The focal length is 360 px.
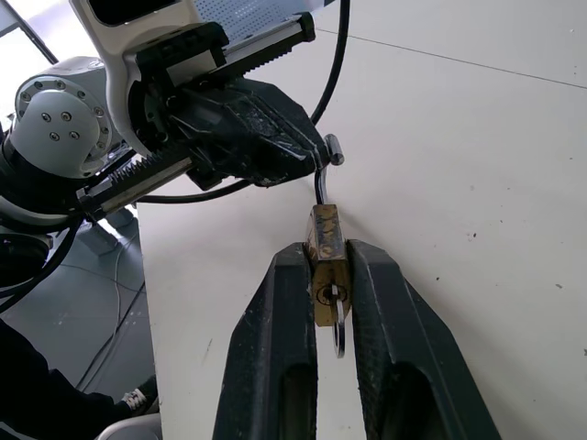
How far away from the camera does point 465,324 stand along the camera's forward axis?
0.19m

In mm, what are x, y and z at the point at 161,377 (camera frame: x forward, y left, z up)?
(255, 91, -112)

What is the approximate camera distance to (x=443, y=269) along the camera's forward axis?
0.22m

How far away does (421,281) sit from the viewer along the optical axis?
0.22 meters

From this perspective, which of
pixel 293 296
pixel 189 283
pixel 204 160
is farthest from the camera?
pixel 189 283

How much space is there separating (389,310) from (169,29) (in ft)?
0.43

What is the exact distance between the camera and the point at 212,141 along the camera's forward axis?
119mm

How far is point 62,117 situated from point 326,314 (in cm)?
19.2

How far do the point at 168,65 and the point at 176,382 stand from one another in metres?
0.21

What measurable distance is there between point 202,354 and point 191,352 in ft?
0.04

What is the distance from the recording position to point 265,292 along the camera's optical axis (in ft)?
0.24

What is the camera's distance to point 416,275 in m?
0.22

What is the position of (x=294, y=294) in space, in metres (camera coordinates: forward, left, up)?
(0.071, -0.001, -0.015)

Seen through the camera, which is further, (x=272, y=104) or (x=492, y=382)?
(x=492, y=382)

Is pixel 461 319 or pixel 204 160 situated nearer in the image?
pixel 204 160

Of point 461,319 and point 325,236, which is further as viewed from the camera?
point 461,319

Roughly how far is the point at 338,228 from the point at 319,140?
2.4 centimetres

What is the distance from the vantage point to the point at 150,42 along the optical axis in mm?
133

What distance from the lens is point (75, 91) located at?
19.7 cm

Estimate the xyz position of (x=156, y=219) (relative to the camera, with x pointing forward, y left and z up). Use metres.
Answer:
(0.404, 0.149, 0.001)

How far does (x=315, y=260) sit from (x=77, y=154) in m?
0.19

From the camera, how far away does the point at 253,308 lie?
0.07 m

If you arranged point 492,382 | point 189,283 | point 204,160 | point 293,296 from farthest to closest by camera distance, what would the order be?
point 189,283 → point 492,382 → point 204,160 → point 293,296
